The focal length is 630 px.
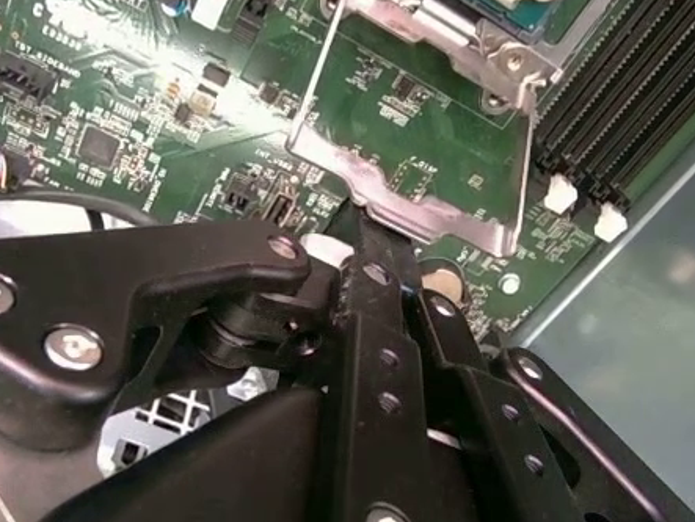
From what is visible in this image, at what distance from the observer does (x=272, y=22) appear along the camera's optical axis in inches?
6.91

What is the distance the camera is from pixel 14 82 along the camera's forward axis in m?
0.174

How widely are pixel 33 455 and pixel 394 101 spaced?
0.491 ft

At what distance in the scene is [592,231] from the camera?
0.707ft

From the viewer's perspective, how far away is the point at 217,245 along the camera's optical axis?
0.104m

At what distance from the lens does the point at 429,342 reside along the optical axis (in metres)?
0.115

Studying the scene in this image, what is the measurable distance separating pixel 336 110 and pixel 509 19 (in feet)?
0.180

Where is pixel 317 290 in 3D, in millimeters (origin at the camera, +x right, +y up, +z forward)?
(-6, -6, 122)

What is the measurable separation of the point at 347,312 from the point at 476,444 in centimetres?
3.0

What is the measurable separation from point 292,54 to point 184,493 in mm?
145

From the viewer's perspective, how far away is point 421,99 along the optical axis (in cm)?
18.9

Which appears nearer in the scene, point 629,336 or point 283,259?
point 283,259

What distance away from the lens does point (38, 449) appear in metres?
0.066

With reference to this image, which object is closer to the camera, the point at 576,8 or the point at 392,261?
the point at 392,261

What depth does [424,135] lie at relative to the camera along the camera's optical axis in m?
0.196

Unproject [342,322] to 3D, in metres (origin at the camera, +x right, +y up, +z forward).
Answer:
(-0.001, -0.010, 0.103)

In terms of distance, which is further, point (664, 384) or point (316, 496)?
point (664, 384)

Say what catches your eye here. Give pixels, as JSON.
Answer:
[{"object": "cpu cover", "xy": [447, 213]}]
